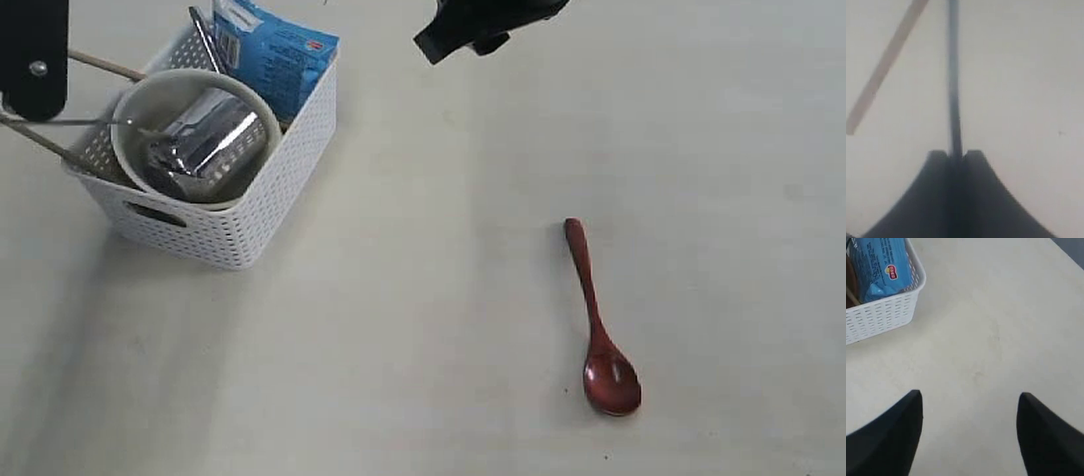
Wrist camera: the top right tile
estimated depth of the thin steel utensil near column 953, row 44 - 32.3 cm
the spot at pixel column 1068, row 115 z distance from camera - 30.6 cm
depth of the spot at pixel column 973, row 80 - 33.2 cm
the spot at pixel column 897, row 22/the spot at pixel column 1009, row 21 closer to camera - the spot at pixel column 1009, row 21
